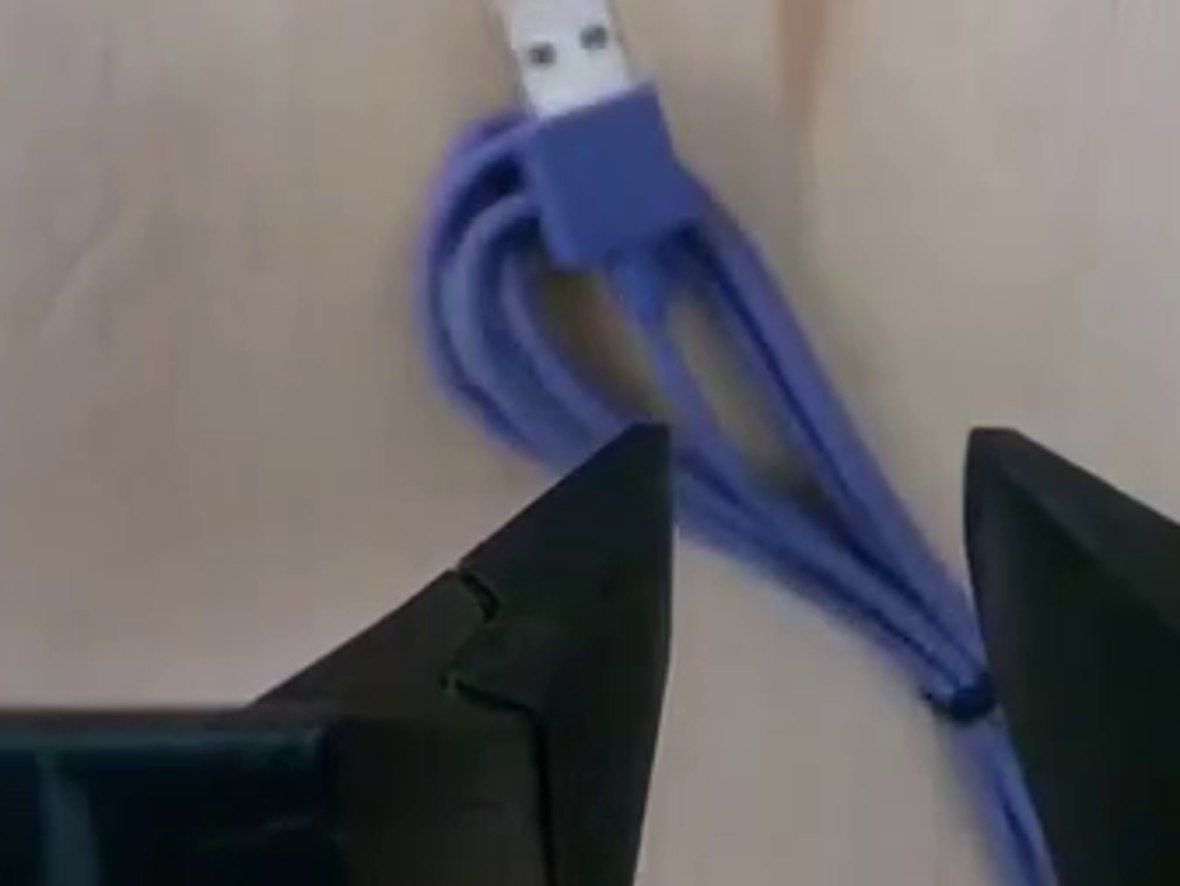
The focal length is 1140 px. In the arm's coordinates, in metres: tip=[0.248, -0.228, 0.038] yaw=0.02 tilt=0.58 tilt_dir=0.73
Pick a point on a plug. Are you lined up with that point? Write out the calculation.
Plug: pixel (575, 92)
Spot straight below the gripper: (712, 466)
Error right in the picture ~ -0.019 m
Error up in the picture ~ 0.039 m
Picture right, in the arm's axes = (cos(yaw), sin(yaw)) = (cos(0.02), sin(0.02)) = (1.000, 0.020)
Picture up, in the arm's axes = (-sin(yaw), cos(yaw)) = (-0.020, 1.000)
Move = error right * picture right + error up * picture up = -0.019 * (1.000, 0.020) + 0.039 * (-0.020, 1.000) = (-0.020, 0.039) m
New position = tip + move = (0.248, -0.228) + (-0.020, 0.039) = (0.228, -0.189) m
Distance to move = sqrt((-0.020)**2 + 0.039**2) = 0.044 m
Lined up (within 0.02 m)? 0.044 >= 0.02, so no
